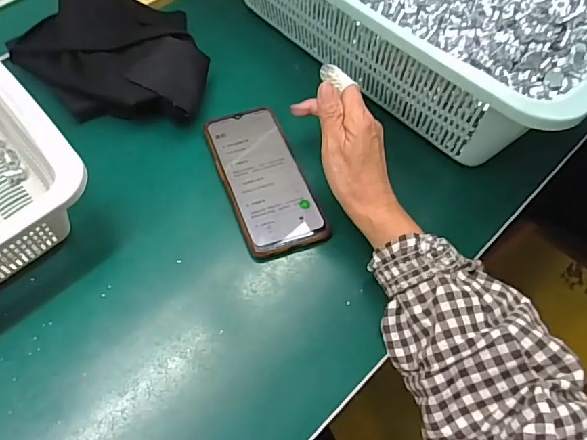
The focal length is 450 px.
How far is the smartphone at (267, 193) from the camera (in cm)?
43.6
